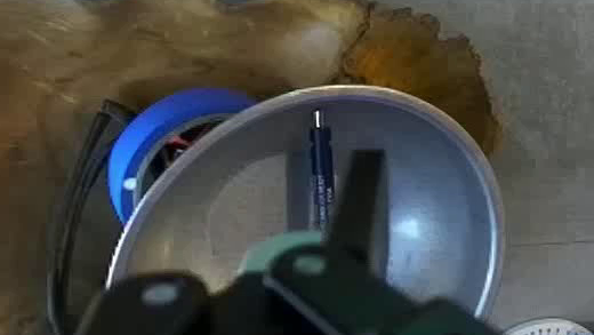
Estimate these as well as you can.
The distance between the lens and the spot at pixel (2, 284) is 50.4 cm.
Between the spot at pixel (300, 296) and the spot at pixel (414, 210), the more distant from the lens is the spot at pixel (414, 210).
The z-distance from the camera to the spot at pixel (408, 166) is 44.4 cm.
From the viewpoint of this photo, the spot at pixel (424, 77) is 44.8 cm away.
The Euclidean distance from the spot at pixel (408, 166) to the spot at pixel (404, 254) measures 5.9 cm.
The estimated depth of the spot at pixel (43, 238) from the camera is 50.3 cm.
